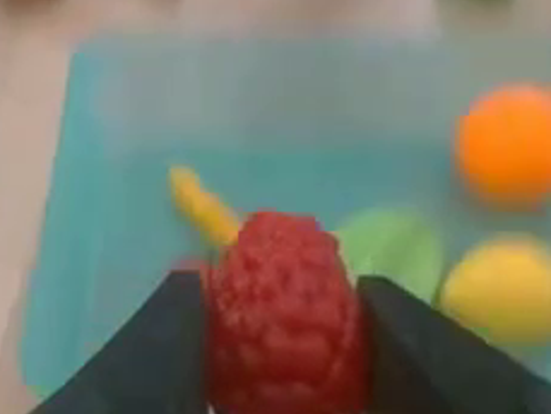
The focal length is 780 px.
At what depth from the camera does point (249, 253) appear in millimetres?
101

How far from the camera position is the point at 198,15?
482 millimetres

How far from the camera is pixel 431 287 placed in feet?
1.077

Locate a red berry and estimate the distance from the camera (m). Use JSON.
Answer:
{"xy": [277, 323], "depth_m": 0.095}

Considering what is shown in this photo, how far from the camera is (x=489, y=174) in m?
0.373

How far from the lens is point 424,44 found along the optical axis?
0.378m

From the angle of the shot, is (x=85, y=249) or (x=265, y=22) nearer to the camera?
(x=85, y=249)

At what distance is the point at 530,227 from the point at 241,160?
146 mm

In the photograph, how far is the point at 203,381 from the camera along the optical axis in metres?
0.090

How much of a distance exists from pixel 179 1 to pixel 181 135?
0.407 feet

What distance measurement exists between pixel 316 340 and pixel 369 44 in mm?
300

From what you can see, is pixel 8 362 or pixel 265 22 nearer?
pixel 8 362

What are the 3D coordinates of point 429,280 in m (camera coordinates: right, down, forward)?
(0.063, 0.030, 0.330)

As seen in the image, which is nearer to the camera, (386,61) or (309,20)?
(386,61)

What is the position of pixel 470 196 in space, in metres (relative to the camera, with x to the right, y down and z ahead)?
(0.096, -0.006, 0.401)

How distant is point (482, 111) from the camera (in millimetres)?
375

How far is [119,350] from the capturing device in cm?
8.0

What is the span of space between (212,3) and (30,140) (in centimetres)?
15.4
